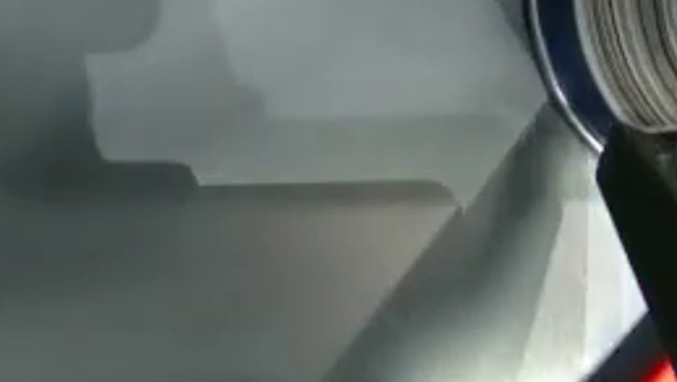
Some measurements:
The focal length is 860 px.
- camera depth of the point at (335, 296): 6 inches
- the point at (482, 255) distance from the point at (64, 252): 3 inches
- estimated depth of the point at (77, 205): 5 inches
- the point at (346, 56) z distance from camera: 6 inches
- line length the point at (346, 56) to the point at (64, 14): 2 inches
- the point at (64, 252) depth estimate: 5 inches
- camera-to-point at (482, 255) distance: 6 inches
